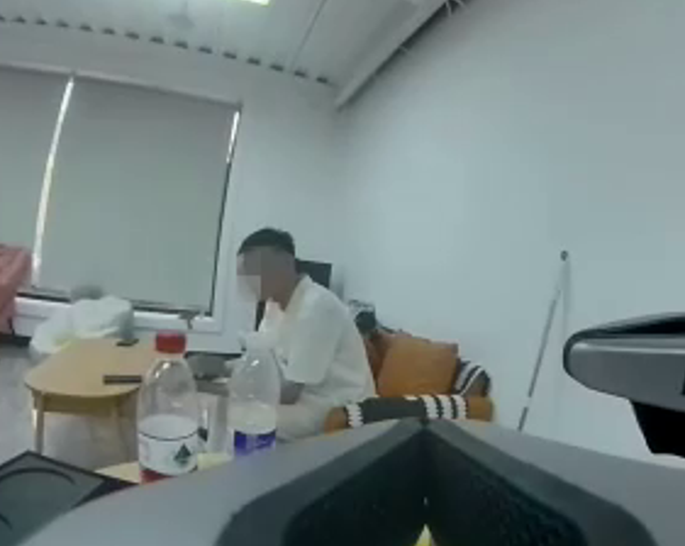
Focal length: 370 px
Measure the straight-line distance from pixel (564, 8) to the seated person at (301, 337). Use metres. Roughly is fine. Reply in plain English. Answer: It's about 1.7m.
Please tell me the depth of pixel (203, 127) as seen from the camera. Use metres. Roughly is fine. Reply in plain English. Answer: It's 3.6m away.
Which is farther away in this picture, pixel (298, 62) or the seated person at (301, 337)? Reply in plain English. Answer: Pixel (298, 62), it's more distant.
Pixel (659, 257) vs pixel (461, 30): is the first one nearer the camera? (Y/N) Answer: Y
